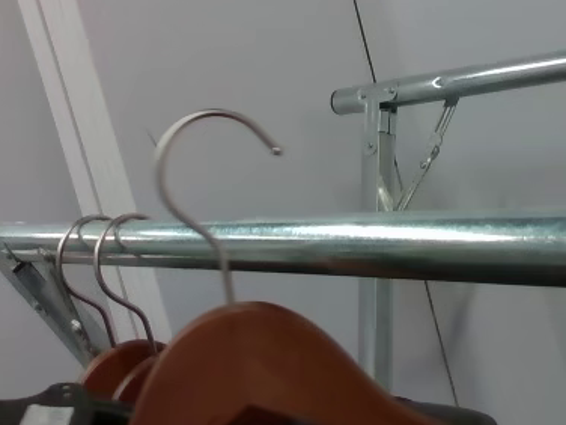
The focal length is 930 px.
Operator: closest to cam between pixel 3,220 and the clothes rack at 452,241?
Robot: The clothes rack at 452,241
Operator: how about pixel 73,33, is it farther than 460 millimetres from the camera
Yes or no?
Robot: Yes
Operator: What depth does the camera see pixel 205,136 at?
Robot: 1022 millimetres
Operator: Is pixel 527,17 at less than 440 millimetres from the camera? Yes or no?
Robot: No
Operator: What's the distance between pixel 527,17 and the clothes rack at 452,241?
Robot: 713 millimetres
